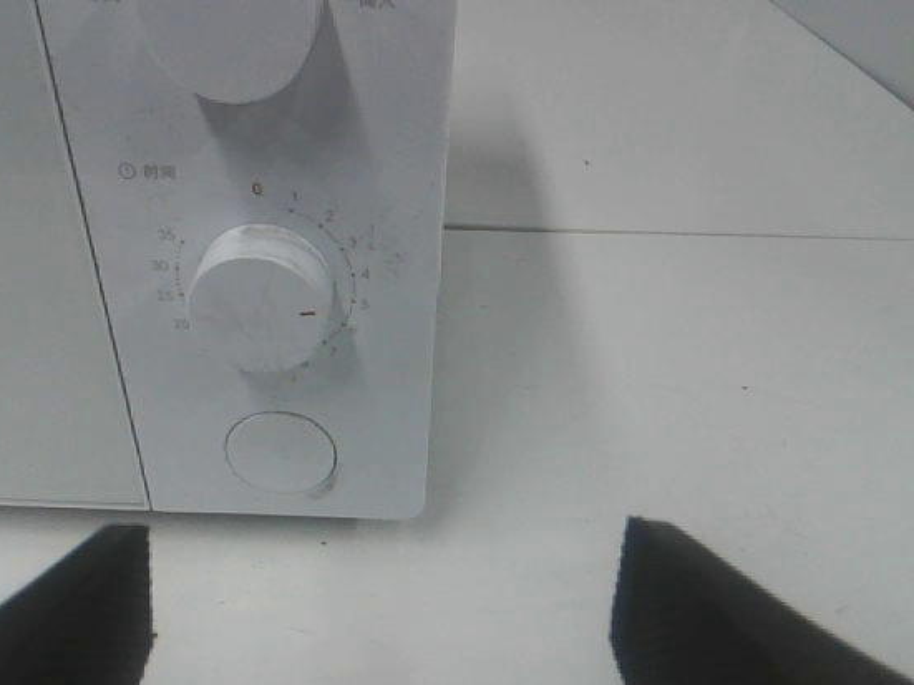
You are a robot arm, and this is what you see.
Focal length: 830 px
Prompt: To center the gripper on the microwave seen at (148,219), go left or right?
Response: That's left.

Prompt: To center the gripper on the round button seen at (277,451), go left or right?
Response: That's left.

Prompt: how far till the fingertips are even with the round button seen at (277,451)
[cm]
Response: Close to 13.6 cm.

